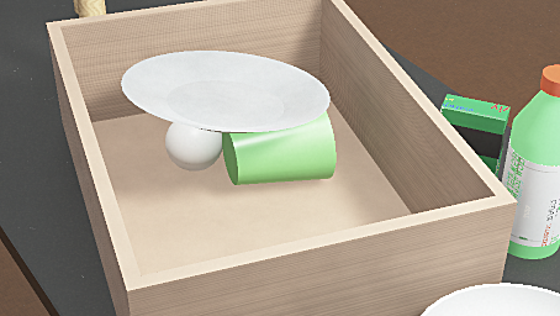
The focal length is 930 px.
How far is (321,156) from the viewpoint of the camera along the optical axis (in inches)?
34.13

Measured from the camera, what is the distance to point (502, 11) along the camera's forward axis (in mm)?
2612

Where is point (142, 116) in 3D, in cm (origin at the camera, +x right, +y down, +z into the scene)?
(-14.8, -4.4, 100.5)

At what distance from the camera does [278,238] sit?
0.843 metres

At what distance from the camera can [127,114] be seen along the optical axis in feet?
3.293

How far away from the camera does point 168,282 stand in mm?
629

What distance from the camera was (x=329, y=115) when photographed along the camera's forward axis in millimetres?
1009

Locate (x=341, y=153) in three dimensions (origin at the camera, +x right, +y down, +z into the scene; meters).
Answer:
(0.063, -0.004, 0.951)

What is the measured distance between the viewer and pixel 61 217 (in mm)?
871

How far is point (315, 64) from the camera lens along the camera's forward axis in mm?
1047

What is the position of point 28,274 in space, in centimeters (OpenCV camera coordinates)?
(-22.3, 10.4, 82.7)

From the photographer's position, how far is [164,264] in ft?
2.673
